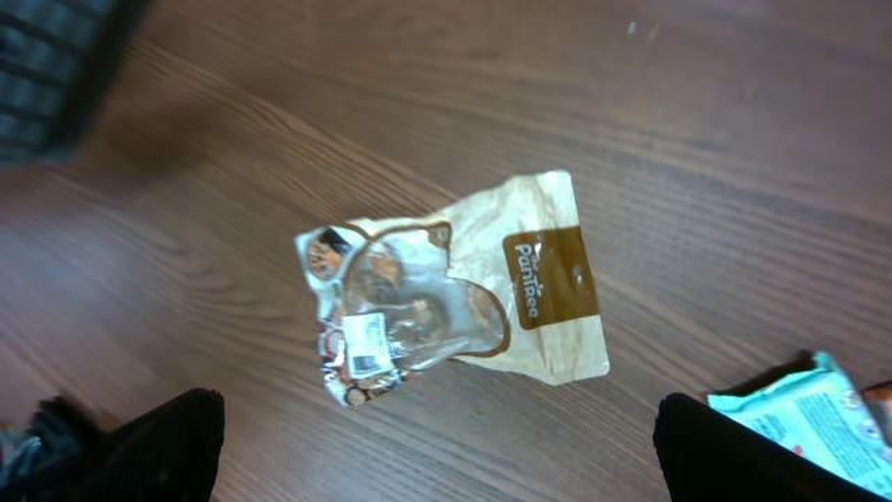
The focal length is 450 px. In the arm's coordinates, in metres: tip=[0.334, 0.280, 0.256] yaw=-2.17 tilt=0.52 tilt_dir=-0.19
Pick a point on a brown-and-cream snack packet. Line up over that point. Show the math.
Brown-and-cream snack packet: pixel (460, 283)
Where the gripper would land: (515, 312)
Error right in the picture ≈ -0.043 m
Error up in the picture ≈ 0.019 m
Picture right, in the arm's axes = (cos(yaw), sin(yaw)) = (cos(-2.17), sin(-2.17)) = (-0.564, -0.826)
Picture up, in the arm's axes = (-sin(yaw), cos(yaw)) = (0.826, -0.564)
Move = error right × picture right + error up × picture up = -0.043 × (-0.564, -0.826) + 0.019 × (0.826, -0.564) = (0.040, 0.025) m
New position = tip + move = (0.334, 0.280) + (0.040, 0.025) = (0.374, 0.305) m
Distance to move = √(0.040² + 0.025²) = 0.047 m
Already lined up (within 0.02 m)? 0.047 ≥ 0.02, so no
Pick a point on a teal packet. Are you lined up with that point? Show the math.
Teal packet: pixel (806, 412)
Where the gripper would land: (515, 312)
Error right in the picture ≈ 0.180 m
Error up in the picture ≈ -0.058 m
Picture right, in the arm's axes = (cos(yaw), sin(yaw)) = (cos(-2.17), sin(-2.17)) = (-0.564, -0.826)
Picture up, in the arm's axes = (-sin(yaw), cos(yaw)) = (0.826, -0.564)
Move = error right × picture right + error up × picture up = 0.180 × (-0.564, -0.826) + (-0.058) × (0.826, -0.564) = (-0.149, -0.116) m
New position = tip + move = (0.334, 0.280) + (-0.149, -0.116) = (0.185, 0.164) m
Distance to move = √((-0.149)² + (-0.116)²) = 0.189 m
Lined up (within 0.02 m)? 0.189 ≥ 0.02, so no
